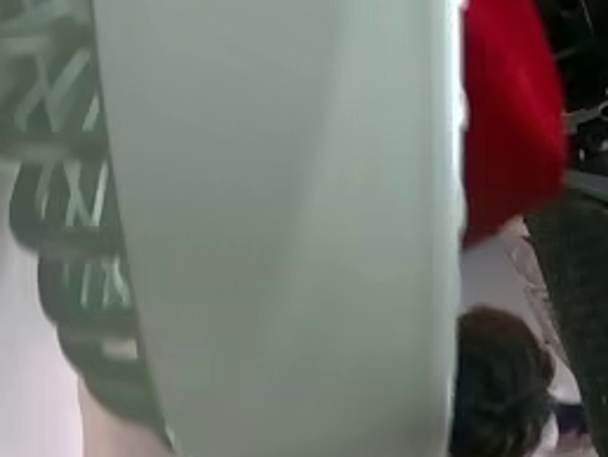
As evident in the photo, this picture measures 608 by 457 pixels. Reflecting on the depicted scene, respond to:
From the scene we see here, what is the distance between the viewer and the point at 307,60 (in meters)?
0.06

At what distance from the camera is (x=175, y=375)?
0.07 m

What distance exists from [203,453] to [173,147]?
2.8 centimetres

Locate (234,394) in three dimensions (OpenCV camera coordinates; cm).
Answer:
(-0.6, 1.3, 7.3)

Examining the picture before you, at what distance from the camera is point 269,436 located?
0.249 ft

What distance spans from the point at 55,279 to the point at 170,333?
0.02 meters

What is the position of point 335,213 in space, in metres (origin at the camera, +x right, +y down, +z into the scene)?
(0.002, -0.001, 0.066)

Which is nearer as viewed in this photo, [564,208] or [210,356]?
[210,356]

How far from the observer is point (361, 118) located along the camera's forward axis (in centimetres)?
6.4

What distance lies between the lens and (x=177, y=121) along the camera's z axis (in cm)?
6.4

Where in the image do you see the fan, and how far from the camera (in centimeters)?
(260, 31), 6.2 centimeters

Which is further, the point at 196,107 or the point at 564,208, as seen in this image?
the point at 564,208

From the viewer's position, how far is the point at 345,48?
6.2 cm

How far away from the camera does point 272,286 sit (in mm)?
68

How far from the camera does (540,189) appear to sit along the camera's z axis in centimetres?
9.5
